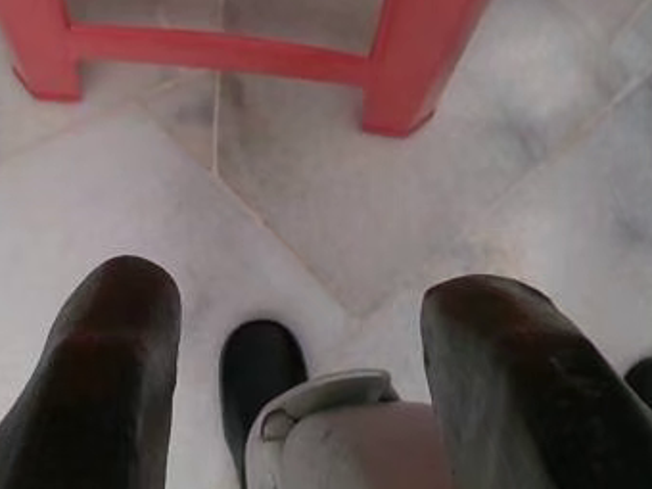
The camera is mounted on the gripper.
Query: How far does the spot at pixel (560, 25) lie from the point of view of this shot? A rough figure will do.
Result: It's roughly 685 millimeters from the lens.
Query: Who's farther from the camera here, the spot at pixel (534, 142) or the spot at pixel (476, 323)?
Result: That would be the spot at pixel (534, 142).
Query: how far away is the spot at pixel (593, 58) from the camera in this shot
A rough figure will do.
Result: Somewhere near 687 millimeters.
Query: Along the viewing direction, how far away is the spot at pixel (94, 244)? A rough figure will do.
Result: It's about 620 millimeters away.
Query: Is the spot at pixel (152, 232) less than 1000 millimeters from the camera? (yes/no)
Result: yes
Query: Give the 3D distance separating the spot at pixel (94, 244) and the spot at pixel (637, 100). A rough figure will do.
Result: About 470 millimeters apart.
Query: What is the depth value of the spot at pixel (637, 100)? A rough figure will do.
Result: Estimated at 688 millimeters.
